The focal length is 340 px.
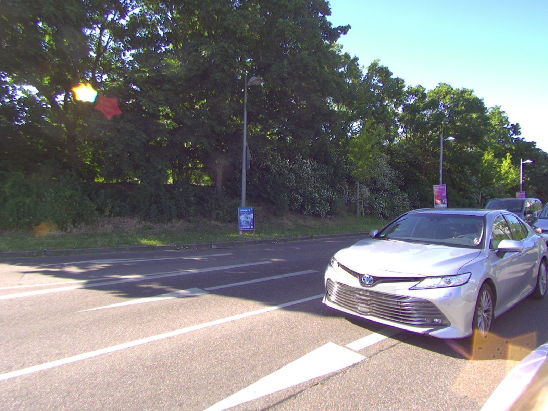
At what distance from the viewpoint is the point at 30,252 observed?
8913 mm

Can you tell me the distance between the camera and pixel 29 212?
11.2 metres

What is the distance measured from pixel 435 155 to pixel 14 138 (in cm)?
3384

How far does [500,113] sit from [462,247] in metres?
53.4

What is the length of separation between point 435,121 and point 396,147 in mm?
3553

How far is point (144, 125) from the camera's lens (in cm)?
1283

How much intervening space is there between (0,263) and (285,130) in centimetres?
1093

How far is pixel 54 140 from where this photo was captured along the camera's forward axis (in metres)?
13.9

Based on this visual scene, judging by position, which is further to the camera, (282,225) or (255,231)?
(282,225)

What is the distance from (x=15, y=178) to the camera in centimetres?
1179

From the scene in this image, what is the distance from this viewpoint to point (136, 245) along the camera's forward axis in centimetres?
1052

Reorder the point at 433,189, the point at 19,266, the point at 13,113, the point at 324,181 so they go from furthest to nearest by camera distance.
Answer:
the point at 433,189 > the point at 324,181 > the point at 13,113 > the point at 19,266

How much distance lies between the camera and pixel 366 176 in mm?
22712

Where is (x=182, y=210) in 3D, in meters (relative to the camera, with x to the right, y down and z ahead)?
(-4.09, 0.22, 14.93)

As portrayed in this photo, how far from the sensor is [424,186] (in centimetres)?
3064

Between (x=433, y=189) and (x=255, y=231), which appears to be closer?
(x=255, y=231)

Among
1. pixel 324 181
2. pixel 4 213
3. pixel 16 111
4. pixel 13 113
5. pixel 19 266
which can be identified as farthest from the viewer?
pixel 324 181

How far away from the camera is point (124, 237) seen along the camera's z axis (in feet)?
38.0

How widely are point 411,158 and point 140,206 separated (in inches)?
927

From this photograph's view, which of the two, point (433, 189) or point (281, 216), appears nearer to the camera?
point (281, 216)

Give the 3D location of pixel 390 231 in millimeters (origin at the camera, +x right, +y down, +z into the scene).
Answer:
(1807, 395, 5462)

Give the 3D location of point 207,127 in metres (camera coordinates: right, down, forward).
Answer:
(-2.67, -2.97, 13.35)

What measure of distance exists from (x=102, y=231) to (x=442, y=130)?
2750cm
